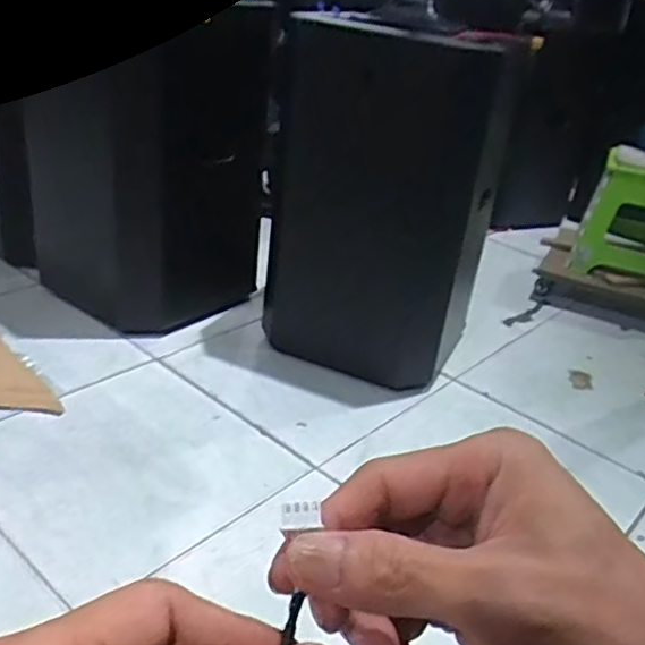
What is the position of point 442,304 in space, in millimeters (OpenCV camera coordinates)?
(200, -30, 1160)

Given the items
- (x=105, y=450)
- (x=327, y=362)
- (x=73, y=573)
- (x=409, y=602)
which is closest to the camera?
(x=409, y=602)

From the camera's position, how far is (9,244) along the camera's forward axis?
1.48 metres

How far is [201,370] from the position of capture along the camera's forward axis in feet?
4.04

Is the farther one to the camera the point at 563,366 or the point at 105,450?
the point at 563,366

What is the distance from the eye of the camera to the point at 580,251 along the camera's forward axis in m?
1.66

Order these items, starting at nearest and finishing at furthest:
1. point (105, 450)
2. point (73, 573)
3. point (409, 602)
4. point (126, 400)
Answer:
point (409, 602) → point (73, 573) → point (105, 450) → point (126, 400)

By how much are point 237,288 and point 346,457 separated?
0.52 m

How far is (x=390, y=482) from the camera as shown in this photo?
209mm

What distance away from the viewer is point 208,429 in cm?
109.1

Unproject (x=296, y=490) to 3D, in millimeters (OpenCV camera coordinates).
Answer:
(-37, 238, 991)

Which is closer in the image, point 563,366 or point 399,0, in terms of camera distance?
point 399,0

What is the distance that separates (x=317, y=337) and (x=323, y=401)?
120mm

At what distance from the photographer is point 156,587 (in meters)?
0.17

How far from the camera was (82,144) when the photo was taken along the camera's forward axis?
1.20 metres

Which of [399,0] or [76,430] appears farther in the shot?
[399,0]

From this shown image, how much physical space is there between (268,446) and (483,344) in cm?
62.6

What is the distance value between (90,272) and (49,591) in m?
0.66

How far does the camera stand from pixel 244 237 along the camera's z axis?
1430 mm

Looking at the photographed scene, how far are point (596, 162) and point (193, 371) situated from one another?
53.45 inches

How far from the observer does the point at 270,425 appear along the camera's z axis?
3.670 feet

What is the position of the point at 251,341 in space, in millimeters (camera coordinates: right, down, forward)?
(-133, 36, 1307)

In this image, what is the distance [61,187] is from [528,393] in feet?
3.03
